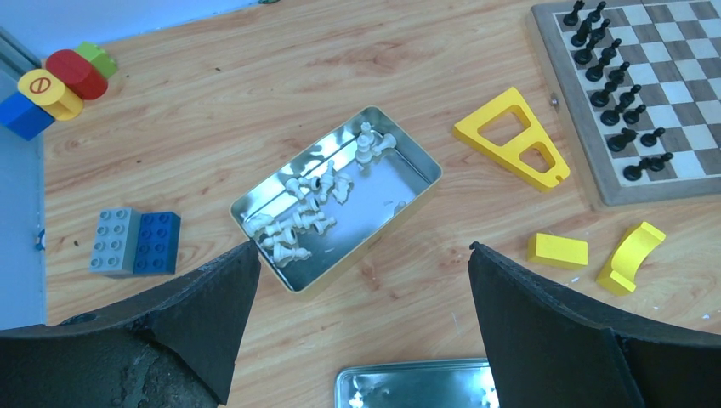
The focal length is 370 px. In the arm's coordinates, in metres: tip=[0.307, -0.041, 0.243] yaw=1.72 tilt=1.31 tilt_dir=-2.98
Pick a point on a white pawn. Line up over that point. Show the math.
White pawn: at (343, 180)
Where the gripper would land: (376, 320)
Gap right in the picture: about -0.035 m
Gap up in the picture: about 0.149 m
Picture right, in the arm's axes = (cos(yaw), sin(yaw)) = (cos(1.72), sin(1.72)) = (-0.149, 0.989)
Picture up, in the arm's axes = (-sin(yaw), cos(yaw)) = (-0.989, -0.149)
Move = gap right * picture right + gap up * picture up = -0.035 * (-0.149, 0.989) + 0.149 * (-0.989, -0.149) = (-0.142, -0.057) m
New position = tip + move = (0.307, -0.041) + (-0.142, -0.057) = (0.165, -0.098) m
Length of the move = sqrt((-0.142)^2 + (-0.057)^2) = 0.153 m
Lined up already (within 0.02 m)? 0.153 >= 0.02, so no
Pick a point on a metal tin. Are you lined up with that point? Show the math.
Metal tin: at (396, 180)
Where the gripper would land: (376, 320)
Gap right in the picture: about 0.023 m
Gap up in the picture: about 0.152 m
Picture right, in the arm's axes = (cos(yaw), sin(yaw)) = (cos(1.72), sin(1.72)) = (-0.149, 0.989)
Picture up, in the arm's axes = (-sin(yaw), cos(yaw)) = (-0.989, -0.149)
Move = gap right * picture right + gap up * picture up = 0.023 * (-0.149, 0.989) + 0.152 * (-0.989, -0.149) = (-0.154, 0.000) m
New position = tip + move = (0.307, -0.041) + (-0.154, 0.000) = (0.153, -0.041) m
Length of the move = sqrt((-0.154)^2 + 0.000^2) = 0.154 m
Lined up (within 0.02 m)? 0.154 >= 0.02, so no
